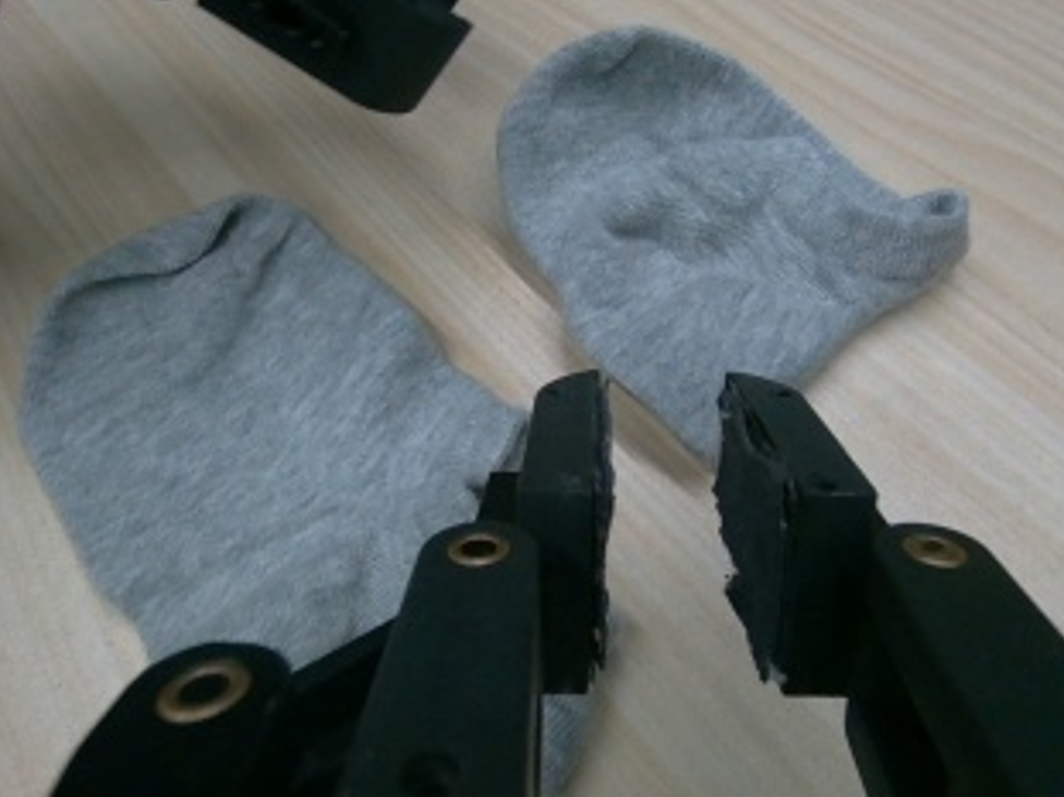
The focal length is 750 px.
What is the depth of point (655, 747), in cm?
12.6
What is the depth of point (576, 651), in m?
0.073
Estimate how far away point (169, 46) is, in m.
0.219
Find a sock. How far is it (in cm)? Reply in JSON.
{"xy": [723, 244], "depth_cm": 16.4}
